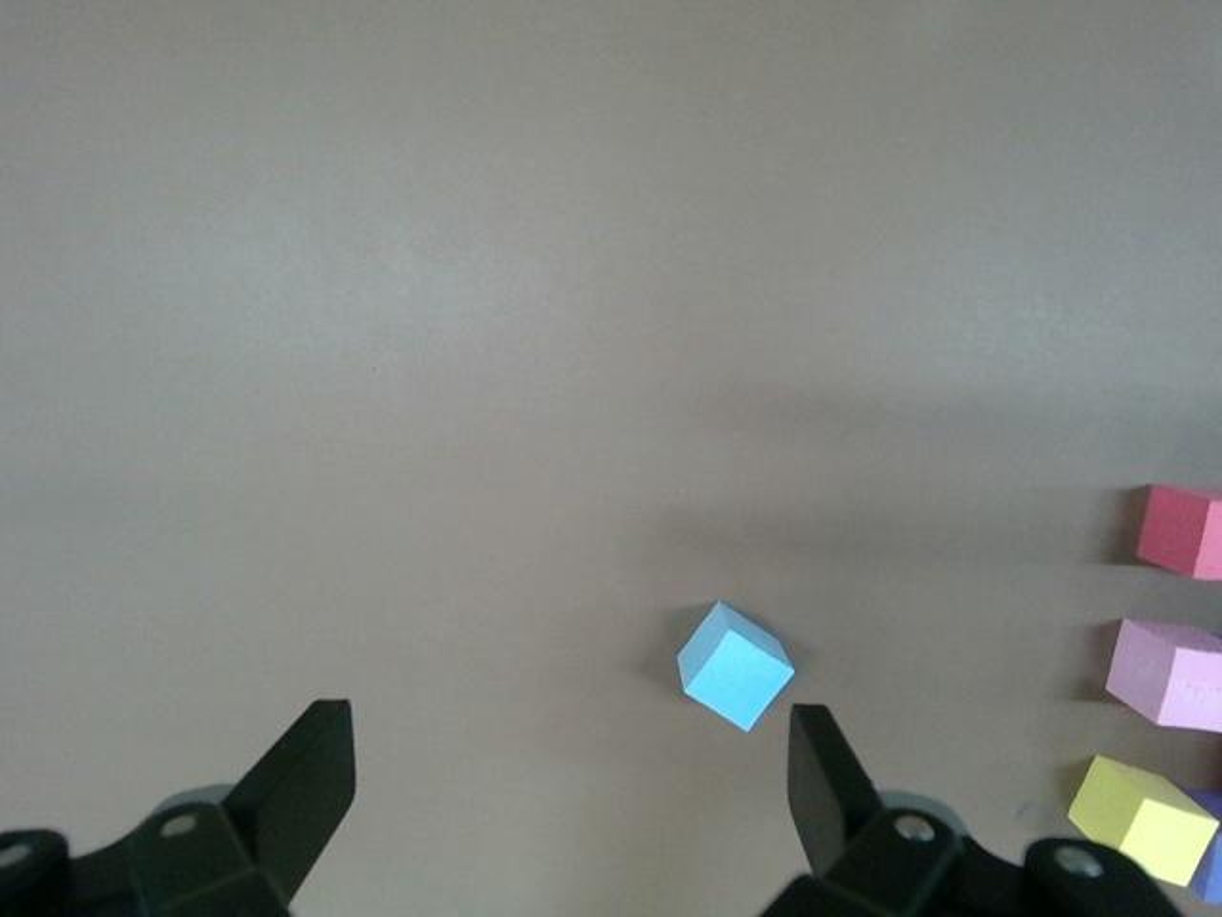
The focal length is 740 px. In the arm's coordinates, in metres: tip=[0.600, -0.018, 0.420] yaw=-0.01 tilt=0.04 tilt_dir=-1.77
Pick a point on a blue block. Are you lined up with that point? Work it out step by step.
Blue block: at (736, 667)
Where the gripper would land: (608, 478)
Offset right in the picture ≈ 0.092 m
Offset up in the picture ≈ -0.134 m
Picture right, in the arm's axes = (cos(yaw), sin(yaw)) = (cos(-0.01), sin(-0.01)) = (1.000, -0.010)
Picture up, in the arm's axes = (-sin(yaw), cos(yaw)) = (0.010, 1.000)
Move = offset right * picture right + offset up * picture up = 0.092 * (1.000, -0.010) + (-0.134) * (0.010, 1.000) = (0.091, -0.135) m
New position = tip + move = (0.600, -0.018) + (0.091, -0.135) = (0.691, -0.153) m
Length of the move = sqrt(0.091^2 + (-0.135)^2) = 0.163 m
Lined up (within 0.02 m)? 0.163 >= 0.02, so no
